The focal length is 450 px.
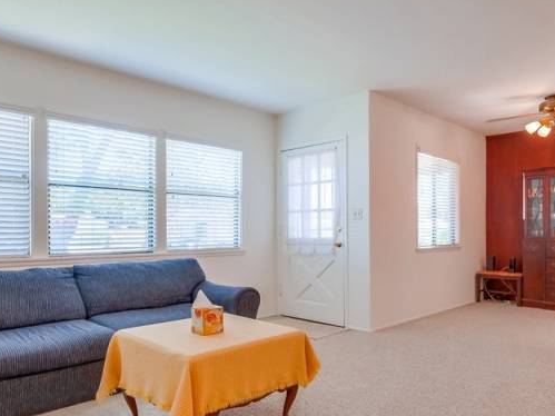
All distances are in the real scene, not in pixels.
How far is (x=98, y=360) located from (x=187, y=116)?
290 cm

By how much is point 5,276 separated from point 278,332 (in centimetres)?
220

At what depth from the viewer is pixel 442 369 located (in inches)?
138

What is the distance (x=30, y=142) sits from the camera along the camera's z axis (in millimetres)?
3890

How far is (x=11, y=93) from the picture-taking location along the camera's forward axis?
3791mm

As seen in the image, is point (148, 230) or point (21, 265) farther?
point (148, 230)

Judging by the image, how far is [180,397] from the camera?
1914 millimetres

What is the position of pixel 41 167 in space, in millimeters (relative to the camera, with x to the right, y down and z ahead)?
(-2013, -341, 3937)

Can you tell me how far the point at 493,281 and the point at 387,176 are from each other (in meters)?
3.20

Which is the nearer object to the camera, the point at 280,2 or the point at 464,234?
the point at 280,2

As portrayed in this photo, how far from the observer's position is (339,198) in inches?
205

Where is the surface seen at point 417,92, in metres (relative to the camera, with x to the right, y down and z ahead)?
(1.56, -1.27, 5.07)

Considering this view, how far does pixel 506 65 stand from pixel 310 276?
3.02 meters

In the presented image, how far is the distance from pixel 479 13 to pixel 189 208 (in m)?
3.29

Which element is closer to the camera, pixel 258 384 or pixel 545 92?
pixel 258 384

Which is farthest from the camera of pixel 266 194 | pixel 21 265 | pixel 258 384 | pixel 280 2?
pixel 266 194

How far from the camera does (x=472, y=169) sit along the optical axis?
691cm

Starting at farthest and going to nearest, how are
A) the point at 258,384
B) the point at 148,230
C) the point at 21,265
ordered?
the point at 148,230
the point at 21,265
the point at 258,384

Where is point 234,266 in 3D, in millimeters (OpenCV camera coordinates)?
(-513, 702, 5373)

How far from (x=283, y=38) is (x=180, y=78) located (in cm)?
138

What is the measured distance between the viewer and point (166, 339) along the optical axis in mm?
2304

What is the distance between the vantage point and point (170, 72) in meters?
4.45

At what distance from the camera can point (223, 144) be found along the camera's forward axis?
535cm
